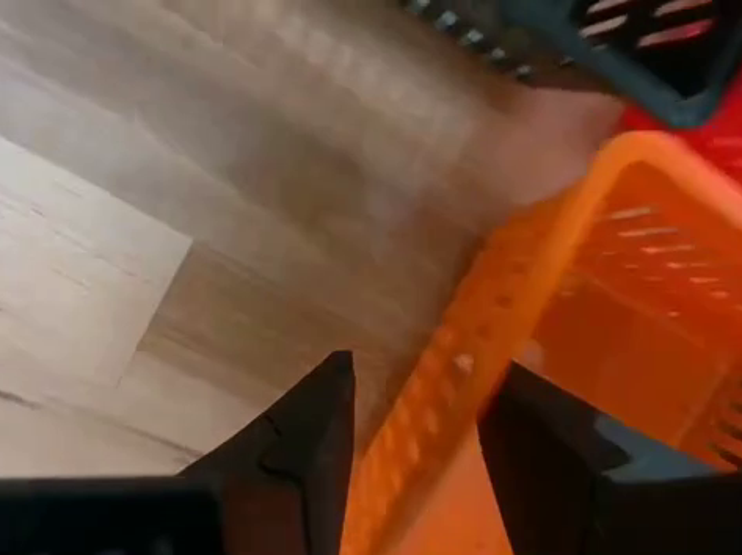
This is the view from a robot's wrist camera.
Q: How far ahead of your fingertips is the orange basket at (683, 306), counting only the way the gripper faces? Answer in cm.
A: About 3.7 cm, forward only.
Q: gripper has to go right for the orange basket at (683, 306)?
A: Yes
